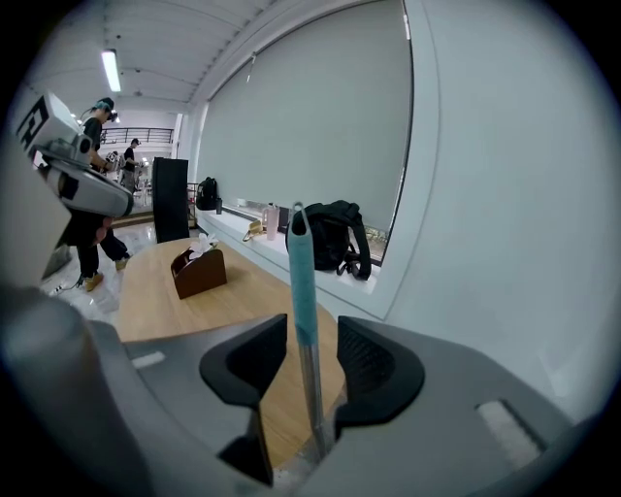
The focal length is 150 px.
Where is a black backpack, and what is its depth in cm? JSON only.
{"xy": [208, 188], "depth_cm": 177.1}
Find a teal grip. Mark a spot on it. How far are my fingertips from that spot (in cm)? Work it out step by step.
Where the fingertips would meet: at (304, 315), depth ≈ 10.7 cm
Teal grip: at (301, 244), depth ≈ 8.9 cm
Ahead = object depth - fingertip depth = 8.9 - 10.7 = -1.8 cm
Right of the fingertips ≈ 0.0 cm
Down from the fingertips ≈ -5.4 cm
Straight-line distance = √(ahead² + right² + down²) = √((-1.8)² + 0.0² + (-5.4)²) = 5.7 cm
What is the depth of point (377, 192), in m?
0.693
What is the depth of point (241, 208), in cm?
175.9
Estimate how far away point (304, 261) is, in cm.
9.1
